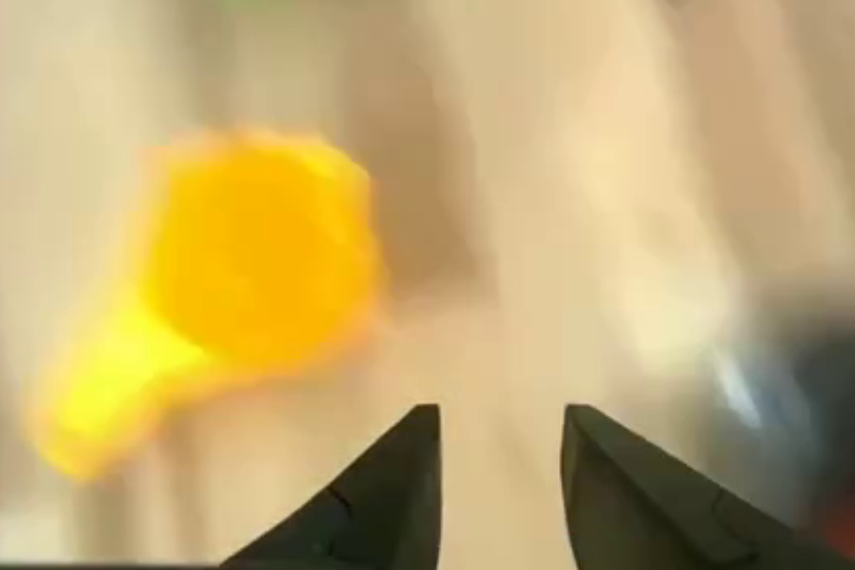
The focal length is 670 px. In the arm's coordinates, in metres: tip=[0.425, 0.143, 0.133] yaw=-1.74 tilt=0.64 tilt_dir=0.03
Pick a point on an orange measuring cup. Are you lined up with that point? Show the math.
Orange measuring cup: at (242, 296)
Going straight down, the gripper lands at: (525, 469)
Error right in the picture ≈ -0.104 m
Error up in the picture ≈ 0.064 m
Picture right, in the arm's axes = (cos(yaw), sin(yaw)) = (cos(-1.74), sin(-1.74)) = (-0.168, -0.986)
Picture up, in the arm's axes = (-sin(yaw), cos(yaw)) = (0.986, -0.168)
Move = error right × picture right + error up × picture up = -0.104 × (-0.168, -0.986) + 0.064 × (0.986, -0.168) = (0.081, 0.092) m
Goal = tip + move = (0.425, 0.143) + (0.081, 0.092) = (0.506, 0.235) m
Length of the move = √(0.081² + 0.092²) = 0.123 m
Lined up (within 0.02 m)? 0.123 ≥ 0.02, so no
